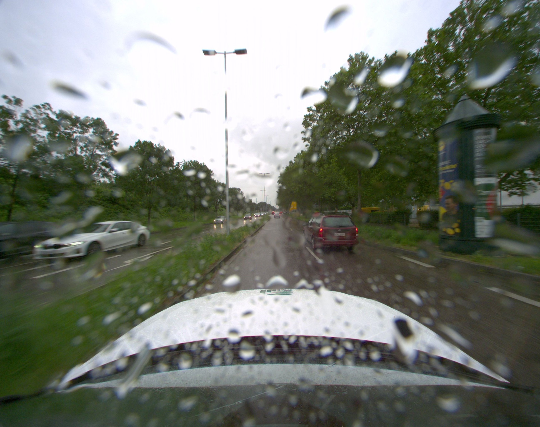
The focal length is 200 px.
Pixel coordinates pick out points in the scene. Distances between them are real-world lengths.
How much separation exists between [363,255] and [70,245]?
10968 millimetres

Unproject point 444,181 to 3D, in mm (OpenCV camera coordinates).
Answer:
(5979, -1050, 7095)

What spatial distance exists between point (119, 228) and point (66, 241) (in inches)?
75.2

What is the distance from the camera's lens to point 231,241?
882 cm

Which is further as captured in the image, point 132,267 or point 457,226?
point 457,226

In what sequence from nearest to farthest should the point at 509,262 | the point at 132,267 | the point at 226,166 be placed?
the point at 132,267, the point at 509,262, the point at 226,166

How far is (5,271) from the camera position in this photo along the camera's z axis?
635 centimetres

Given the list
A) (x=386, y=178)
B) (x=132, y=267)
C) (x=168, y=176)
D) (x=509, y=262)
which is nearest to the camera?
(x=132, y=267)

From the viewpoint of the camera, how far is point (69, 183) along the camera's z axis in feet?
41.2

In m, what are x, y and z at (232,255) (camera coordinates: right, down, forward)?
(-1.50, 1.53, 7.36)

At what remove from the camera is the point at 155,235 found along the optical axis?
39.4 feet

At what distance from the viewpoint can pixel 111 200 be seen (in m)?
30.9

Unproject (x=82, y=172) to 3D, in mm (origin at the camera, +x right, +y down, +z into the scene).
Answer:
(-12167, -2514, 12877)

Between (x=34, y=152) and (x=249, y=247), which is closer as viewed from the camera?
(x=249, y=247)

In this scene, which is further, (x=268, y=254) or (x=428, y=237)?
(x=428, y=237)

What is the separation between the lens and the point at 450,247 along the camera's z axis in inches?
271

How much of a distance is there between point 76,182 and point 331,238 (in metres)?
18.2

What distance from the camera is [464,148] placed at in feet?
21.5

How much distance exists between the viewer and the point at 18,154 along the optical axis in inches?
432

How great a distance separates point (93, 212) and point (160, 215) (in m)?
12.5

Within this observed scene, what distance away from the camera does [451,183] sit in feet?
22.5

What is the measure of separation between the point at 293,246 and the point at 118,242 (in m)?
8.11

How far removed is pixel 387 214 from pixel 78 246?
27569 millimetres
